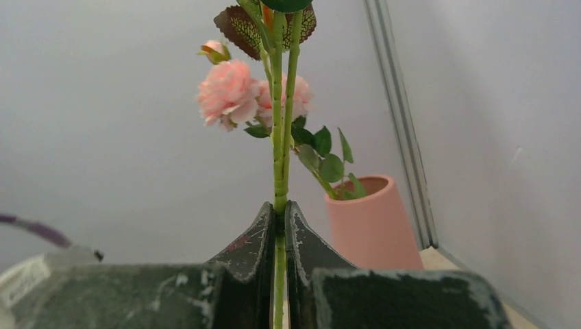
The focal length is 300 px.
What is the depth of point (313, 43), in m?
0.583
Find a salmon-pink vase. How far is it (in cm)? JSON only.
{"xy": [372, 233], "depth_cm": 32.9}
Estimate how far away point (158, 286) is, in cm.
3.2
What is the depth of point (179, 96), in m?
0.571
